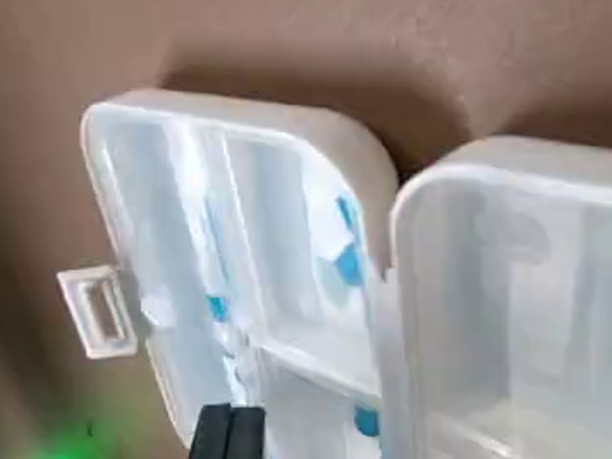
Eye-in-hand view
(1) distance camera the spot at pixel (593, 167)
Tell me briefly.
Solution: Around 8.1 cm.
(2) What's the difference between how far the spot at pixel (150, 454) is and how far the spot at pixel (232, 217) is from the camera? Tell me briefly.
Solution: Something like 11.7 cm.
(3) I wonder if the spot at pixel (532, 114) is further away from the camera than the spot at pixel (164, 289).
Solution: No
